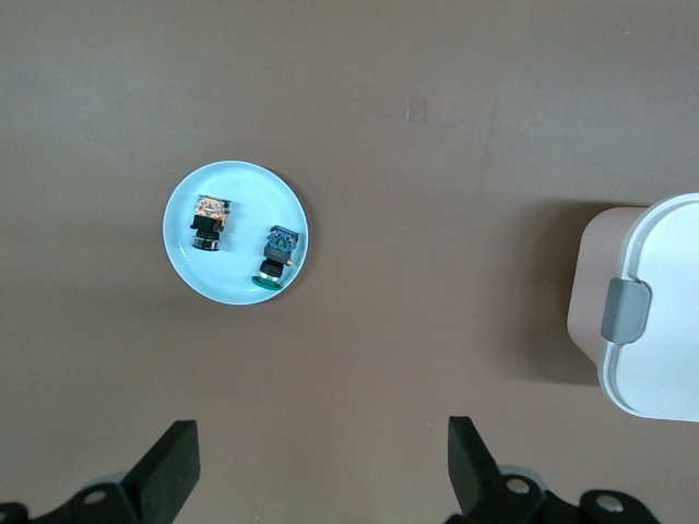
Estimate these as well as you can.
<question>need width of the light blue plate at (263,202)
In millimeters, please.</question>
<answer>Just about 185 mm.</answer>
